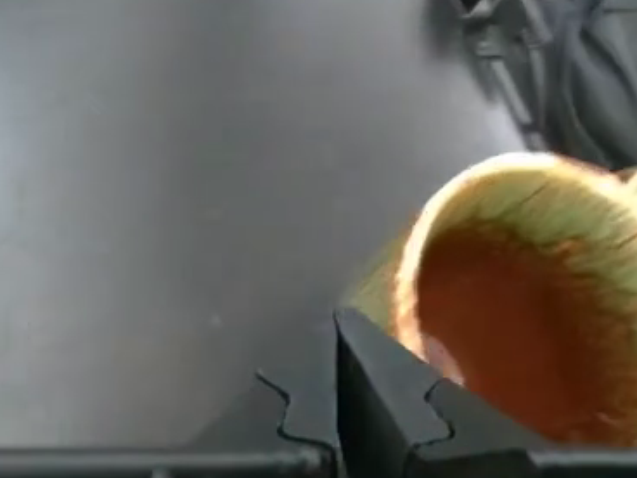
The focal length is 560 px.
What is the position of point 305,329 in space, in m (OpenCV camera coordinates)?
(-0.006, 0.038, 0.234)

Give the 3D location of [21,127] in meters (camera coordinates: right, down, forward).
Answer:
(-0.127, -0.048, 0.231)

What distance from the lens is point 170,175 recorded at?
0.244 m

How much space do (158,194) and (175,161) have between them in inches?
0.74

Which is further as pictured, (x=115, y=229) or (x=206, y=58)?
(x=206, y=58)

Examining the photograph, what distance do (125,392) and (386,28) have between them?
0.243m

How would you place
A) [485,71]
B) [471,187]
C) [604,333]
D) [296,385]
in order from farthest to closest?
1. [485,71]
2. [604,333]
3. [471,187]
4. [296,385]

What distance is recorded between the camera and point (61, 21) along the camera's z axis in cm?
25.9

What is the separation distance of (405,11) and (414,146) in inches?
3.83

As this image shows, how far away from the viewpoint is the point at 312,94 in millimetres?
288

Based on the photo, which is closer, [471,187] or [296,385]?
[296,385]

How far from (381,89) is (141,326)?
0.179 metres

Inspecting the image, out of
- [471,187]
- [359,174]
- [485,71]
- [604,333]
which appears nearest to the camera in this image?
[471,187]

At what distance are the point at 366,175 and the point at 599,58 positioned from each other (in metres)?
0.478

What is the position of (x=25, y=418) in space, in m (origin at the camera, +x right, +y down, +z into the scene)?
(-0.102, 0.062, 0.187)

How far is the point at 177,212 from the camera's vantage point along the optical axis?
238 millimetres

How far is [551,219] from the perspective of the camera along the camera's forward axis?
165 mm

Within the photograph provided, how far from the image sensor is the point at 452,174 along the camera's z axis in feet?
0.963

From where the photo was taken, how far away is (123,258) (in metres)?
0.222

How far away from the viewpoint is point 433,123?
30.4 cm

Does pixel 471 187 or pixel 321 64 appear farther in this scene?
pixel 321 64

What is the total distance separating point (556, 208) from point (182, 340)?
0.140 metres

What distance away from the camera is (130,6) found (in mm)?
276
